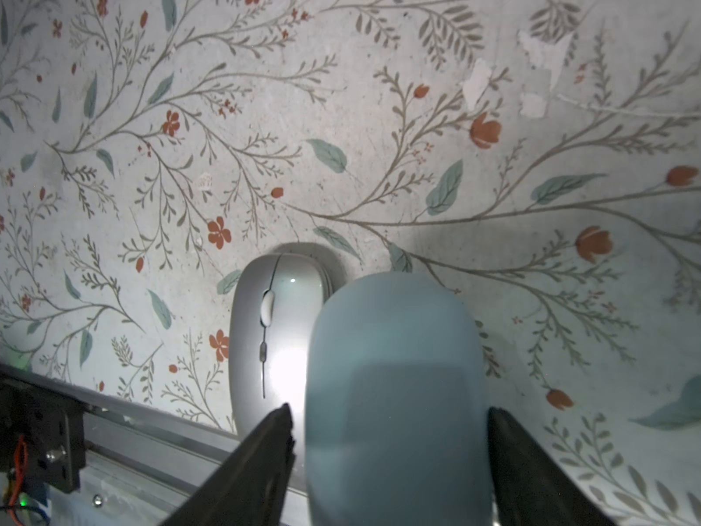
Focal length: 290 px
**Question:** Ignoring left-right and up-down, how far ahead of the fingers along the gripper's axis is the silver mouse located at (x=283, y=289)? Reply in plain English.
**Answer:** The silver mouse located at (x=283, y=289) lies ahead of the gripper tips, along the gripper axis, by 53 mm.

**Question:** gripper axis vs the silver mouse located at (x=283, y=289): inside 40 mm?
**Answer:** Nope

